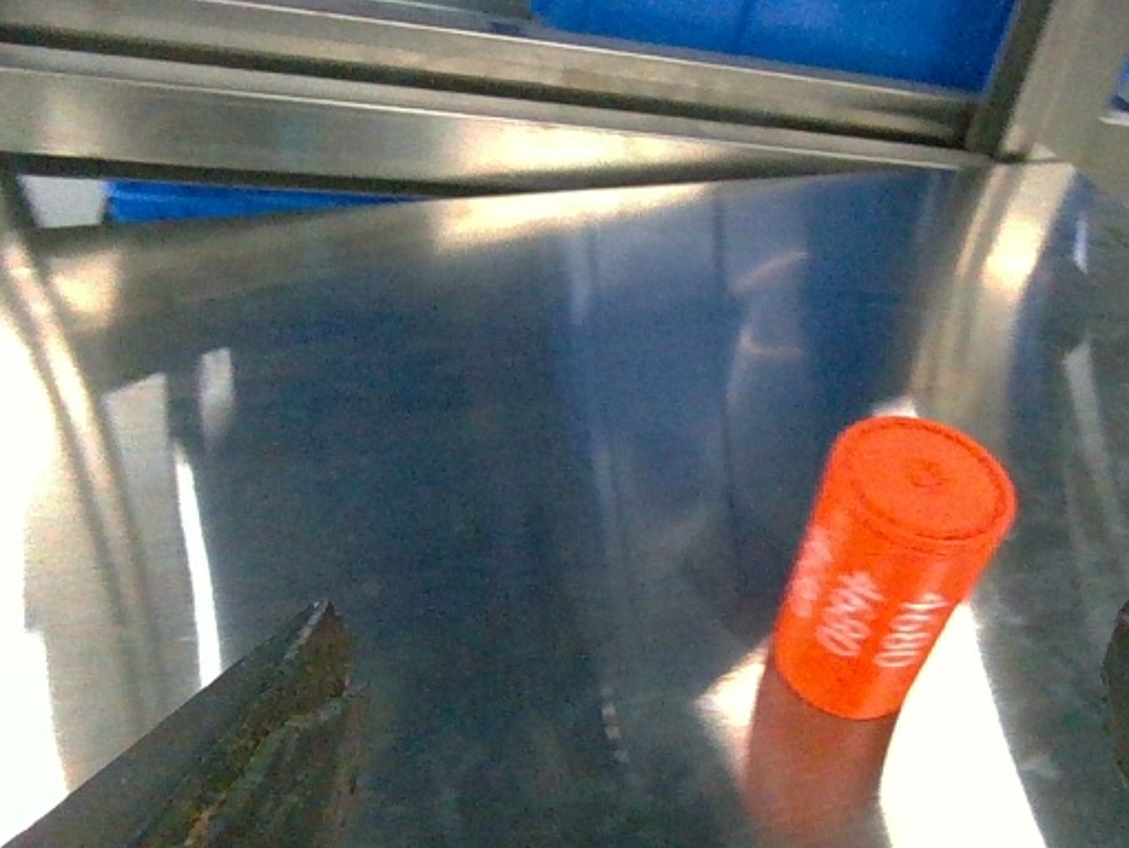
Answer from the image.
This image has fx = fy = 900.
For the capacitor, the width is 4.4 centimetres.
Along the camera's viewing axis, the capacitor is 22.4 centimetres out.
